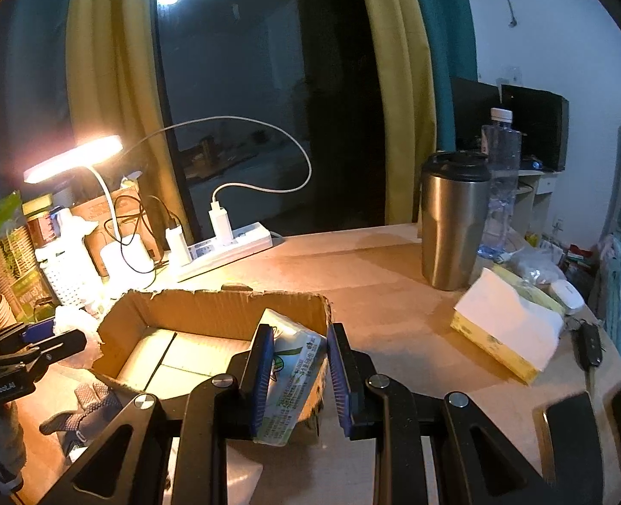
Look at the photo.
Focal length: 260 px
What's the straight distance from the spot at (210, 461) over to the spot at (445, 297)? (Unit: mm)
Straight line: 330 millimeters.

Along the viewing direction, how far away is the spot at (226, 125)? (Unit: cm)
It's 66.4 centimeters away.

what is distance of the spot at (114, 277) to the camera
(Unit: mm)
394 millimeters, roughly.

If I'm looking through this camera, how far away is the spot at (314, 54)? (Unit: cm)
That's 71.0 centimeters.

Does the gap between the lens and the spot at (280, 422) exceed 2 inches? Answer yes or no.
yes

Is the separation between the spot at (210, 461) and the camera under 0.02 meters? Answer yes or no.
no

